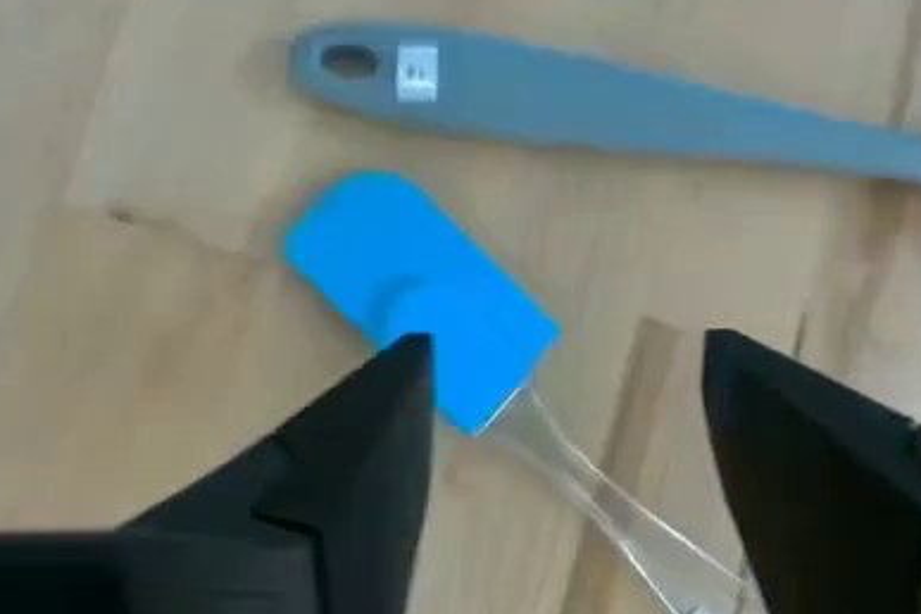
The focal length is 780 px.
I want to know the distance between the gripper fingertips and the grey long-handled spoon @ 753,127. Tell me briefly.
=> It's 102 millimeters.
